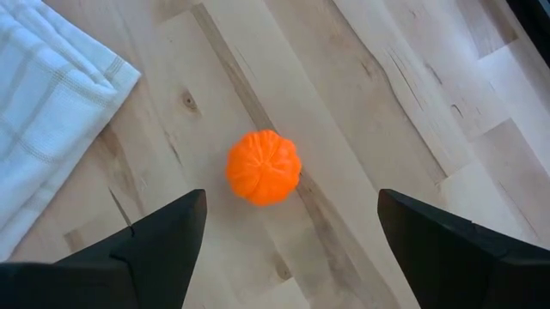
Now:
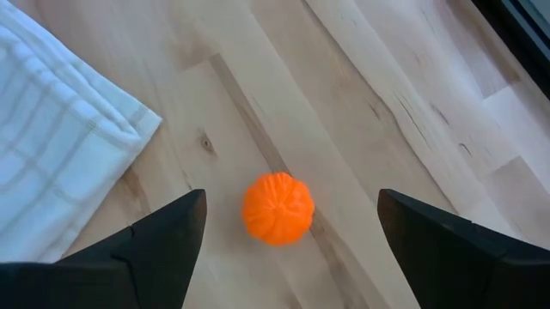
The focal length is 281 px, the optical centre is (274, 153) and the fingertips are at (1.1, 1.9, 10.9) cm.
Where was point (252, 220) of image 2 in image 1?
[236, 178]
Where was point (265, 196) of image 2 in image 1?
[250, 153]
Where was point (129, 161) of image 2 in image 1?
[106, 118]
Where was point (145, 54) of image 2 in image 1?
[120, 2]
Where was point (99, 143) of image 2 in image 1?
[70, 96]
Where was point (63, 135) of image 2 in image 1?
[29, 86]
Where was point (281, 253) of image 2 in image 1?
[266, 212]
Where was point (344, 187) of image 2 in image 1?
[332, 147]
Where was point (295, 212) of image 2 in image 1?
[281, 170]
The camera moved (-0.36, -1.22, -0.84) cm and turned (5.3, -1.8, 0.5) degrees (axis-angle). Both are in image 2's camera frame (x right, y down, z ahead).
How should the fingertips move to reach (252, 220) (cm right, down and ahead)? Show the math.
In image 1: (236, 178)
Lens distortion: small
With the camera's turn undone = (236, 178) rotated by (-5.3, 1.8, -0.5) degrees = (245, 205)
Parallax in y = 205 - 220 = -15 px
Pixels from centre = 205 - 153 = 52 px
Depth = (focal length · move down - pixels from centre · move ahead) / parallax = (281 · (-1.22) - 52 · (-0.84)) / (-15) = (-342.82 - (-43.68)) / (-15) = -299.14 / (-15) = 19.9 cm
Right of the camera = (x - centre x) · depth / focal length = (252 - 274) · 19.9 / 281 = -1.6 cm
Down from the camera = (y - centre y) · depth / focal length = (220 - 153) · 19.9 / 281 = 4.7 cm
Offset = (right, down, depth) - fingertips = (-1.6, 4.7, 19.9) - (1.1, 1.9, 10.9) = (-2.7, 2.8, 9.0) cm
If I closed now, would that point be between the fingertips? no
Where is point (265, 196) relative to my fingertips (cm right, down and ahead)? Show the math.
In image 1: (250, 153)
Lens distortion: small
With the camera's turn undone = (250, 153) rotated by (-5.3, 1.8, -0.5) degrees = (259, 179)
Parallax in y = 179 - 196 = -17 px
Pixels from centre = 179 - 153 = 26 px
Depth = (focal length · move down - pixels from centre · move ahead) / parallax = (281 · (-1.22) - 26 · (-0.84)) / (-17) = (-342.82 - (-21.84)) / (-17) = -320.98 / (-17) = 18.9 cm
Right of the camera = (x - centre x) · depth / focal length = (265 - 274) · 18.9 / 281 = -0.6 cm
Down from the camera = (y - centre y) · depth / focal length = (196 - 153) · 18.9 / 281 = 2.9 cm
Offset = (right, down, depth) - fingertips = (-0.6, 2.9, 18.9) - (1.1, 1.9, 10.9) = (-1.7, 1.0, 8.0) cm
If I closed now, would that point be between the fingertips? no
